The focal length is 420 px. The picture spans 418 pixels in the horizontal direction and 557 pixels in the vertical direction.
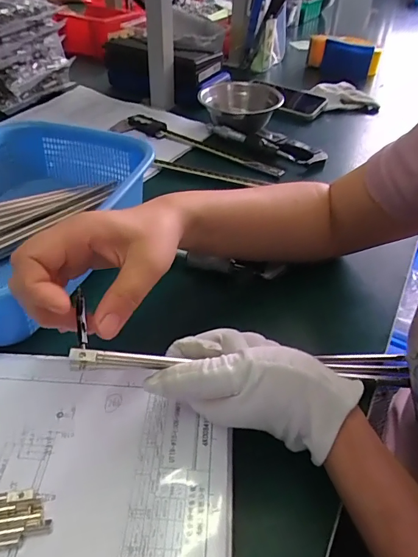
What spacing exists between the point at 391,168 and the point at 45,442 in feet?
1.062

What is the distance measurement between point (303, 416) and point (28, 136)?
443mm

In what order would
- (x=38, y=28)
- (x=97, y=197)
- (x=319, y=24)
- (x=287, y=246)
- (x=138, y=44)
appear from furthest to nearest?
1. (x=319, y=24)
2. (x=138, y=44)
3. (x=38, y=28)
4. (x=97, y=197)
5. (x=287, y=246)

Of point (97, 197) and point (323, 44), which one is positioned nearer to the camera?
point (97, 197)

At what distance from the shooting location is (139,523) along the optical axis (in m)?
0.234

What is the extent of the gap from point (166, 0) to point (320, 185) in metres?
0.421

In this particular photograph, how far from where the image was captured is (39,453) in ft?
0.859

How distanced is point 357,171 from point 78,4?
1199mm

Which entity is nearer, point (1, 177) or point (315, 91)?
point (1, 177)

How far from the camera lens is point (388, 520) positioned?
222 millimetres

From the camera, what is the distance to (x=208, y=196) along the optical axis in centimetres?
33.4

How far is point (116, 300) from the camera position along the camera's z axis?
25.1cm

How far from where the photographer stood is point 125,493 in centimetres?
24.5

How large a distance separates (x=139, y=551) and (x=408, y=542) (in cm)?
14.0

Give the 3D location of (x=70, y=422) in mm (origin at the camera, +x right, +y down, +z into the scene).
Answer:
(-90, 94, 277)

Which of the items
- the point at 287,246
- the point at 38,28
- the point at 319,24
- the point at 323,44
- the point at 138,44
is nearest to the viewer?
the point at 287,246

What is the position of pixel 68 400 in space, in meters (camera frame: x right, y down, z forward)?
(-0.095, 0.082, 0.287)

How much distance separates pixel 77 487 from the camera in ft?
0.810

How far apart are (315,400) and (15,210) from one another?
14.03 inches

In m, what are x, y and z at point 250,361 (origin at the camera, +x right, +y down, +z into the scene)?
(0.023, 0.045, 0.232)

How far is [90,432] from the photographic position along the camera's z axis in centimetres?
27.3

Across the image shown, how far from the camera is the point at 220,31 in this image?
0.802 m

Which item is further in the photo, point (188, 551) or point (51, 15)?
point (51, 15)
